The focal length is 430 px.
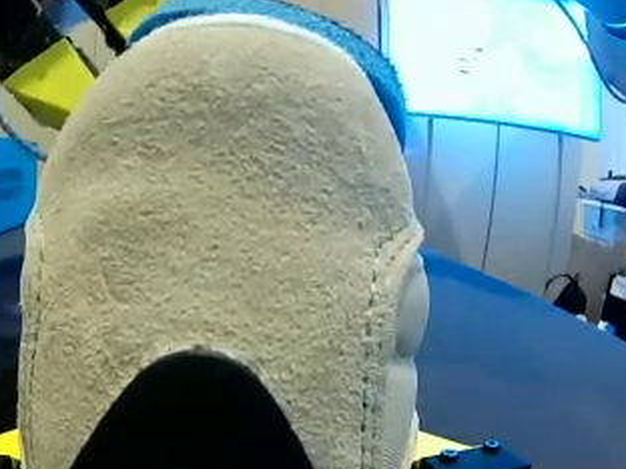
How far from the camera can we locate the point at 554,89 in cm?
163.2

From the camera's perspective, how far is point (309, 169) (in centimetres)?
6.1

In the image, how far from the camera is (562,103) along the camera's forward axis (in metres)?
1.63

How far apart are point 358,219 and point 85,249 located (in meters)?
0.04

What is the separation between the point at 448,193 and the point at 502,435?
2325 mm

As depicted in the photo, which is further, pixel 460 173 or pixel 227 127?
pixel 460 173

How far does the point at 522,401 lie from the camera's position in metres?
0.20

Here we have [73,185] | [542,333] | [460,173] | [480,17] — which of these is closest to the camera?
[73,185]

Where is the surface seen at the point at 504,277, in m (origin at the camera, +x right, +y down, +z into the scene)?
(1.233, 0.247, 2.501)

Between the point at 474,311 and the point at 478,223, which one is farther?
the point at 478,223

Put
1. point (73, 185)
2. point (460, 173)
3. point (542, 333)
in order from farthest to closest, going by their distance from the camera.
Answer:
point (460, 173) > point (542, 333) > point (73, 185)

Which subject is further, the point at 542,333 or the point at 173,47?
the point at 542,333

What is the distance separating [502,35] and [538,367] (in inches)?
75.54

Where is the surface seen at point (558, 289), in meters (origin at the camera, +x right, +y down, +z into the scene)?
(1.629, 0.315, 2.425)

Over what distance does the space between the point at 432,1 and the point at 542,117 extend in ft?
2.43

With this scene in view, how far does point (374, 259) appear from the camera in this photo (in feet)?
0.21

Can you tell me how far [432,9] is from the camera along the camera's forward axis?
1.80 m

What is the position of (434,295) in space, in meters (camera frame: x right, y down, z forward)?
(0.118, 0.056, 0.393)

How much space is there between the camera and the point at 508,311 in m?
0.36

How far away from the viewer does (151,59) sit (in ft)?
0.20

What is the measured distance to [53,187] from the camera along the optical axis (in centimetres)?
5.9

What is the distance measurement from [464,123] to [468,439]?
94.90 inches

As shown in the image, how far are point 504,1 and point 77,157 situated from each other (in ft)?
7.11
